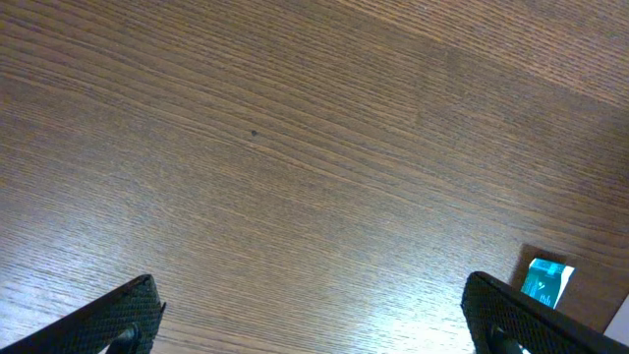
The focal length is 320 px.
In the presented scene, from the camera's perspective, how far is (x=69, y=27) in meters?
0.19

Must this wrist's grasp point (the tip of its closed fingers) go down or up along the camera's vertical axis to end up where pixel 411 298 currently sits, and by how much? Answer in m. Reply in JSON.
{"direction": "down", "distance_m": 0.057}

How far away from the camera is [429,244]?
0.23m

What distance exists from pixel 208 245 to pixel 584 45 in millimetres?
285

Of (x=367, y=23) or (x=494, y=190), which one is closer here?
(x=367, y=23)

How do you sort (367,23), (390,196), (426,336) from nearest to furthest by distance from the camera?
(367,23) < (390,196) < (426,336)

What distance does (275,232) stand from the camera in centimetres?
22.6

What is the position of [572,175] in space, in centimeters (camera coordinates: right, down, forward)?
(18.2, -0.2, 22.4)

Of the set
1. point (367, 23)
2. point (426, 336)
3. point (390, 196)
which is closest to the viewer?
point (367, 23)

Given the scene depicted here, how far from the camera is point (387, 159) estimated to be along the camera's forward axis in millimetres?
217

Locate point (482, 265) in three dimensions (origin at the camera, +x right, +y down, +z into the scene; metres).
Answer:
(0.124, 0.066, 0.237)

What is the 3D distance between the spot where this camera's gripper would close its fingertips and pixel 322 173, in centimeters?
12.8

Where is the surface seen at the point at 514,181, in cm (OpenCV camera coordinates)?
(14.0, 0.2, 22.3)

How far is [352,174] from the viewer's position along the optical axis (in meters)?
0.22

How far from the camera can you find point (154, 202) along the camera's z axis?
21.8 centimetres

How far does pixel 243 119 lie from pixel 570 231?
0.25 meters

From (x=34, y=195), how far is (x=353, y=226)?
0.22m

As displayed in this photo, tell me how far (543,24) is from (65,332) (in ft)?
0.89

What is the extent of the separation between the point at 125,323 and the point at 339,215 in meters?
0.16

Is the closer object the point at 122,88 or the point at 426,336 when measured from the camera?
the point at 122,88

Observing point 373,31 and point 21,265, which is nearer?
point 373,31

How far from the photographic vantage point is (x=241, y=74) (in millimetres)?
202

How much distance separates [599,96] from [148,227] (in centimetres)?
32.0

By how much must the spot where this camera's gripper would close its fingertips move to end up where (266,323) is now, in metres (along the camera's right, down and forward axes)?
(-0.036, 0.076, 0.146)

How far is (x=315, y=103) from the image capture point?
20.7 cm

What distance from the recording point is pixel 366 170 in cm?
21.8

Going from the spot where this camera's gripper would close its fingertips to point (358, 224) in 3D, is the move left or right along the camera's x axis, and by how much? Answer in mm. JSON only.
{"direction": "right", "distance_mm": 31}
